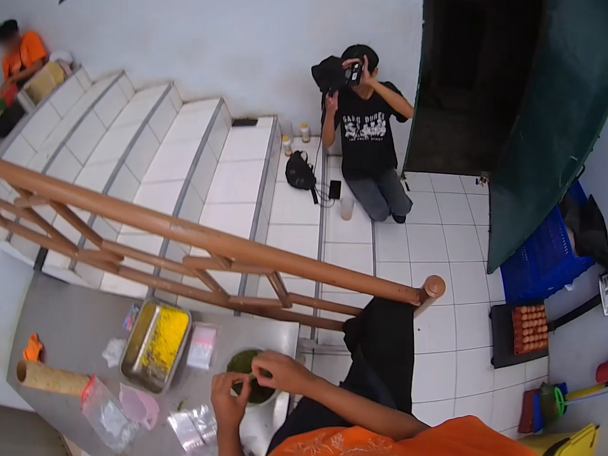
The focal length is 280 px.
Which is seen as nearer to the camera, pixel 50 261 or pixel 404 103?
pixel 50 261

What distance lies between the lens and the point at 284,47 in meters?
1.526

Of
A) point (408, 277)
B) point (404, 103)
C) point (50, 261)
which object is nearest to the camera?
point (50, 261)

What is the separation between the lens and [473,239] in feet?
5.834

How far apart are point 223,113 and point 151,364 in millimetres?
1452

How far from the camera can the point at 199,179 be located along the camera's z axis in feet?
4.287

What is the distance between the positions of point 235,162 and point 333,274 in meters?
1.211

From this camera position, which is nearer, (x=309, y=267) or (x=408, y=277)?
(x=309, y=267)

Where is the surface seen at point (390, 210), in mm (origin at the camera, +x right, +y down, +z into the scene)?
(521, -104, 1600)

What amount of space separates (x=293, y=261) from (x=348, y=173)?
1313 mm

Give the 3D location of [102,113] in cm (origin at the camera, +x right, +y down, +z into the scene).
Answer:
(-117.1, -70.1, 121.2)

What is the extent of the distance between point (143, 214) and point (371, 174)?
1.462 m

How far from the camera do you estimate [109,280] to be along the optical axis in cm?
97.1

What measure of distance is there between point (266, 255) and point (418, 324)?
4.258 ft

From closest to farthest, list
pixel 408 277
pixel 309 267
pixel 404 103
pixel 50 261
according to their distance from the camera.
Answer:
pixel 309 267 → pixel 50 261 → pixel 404 103 → pixel 408 277

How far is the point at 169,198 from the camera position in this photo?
1143 mm

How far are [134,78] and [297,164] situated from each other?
1277mm

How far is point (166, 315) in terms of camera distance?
83.4 cm

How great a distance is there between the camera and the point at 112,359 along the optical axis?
0.708 meters

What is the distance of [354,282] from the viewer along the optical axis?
614mm

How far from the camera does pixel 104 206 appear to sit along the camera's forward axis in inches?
16.95

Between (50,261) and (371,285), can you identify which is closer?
(371,285)

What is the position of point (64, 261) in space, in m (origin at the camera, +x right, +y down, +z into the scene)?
(-0.938, 0.137, 0.776)
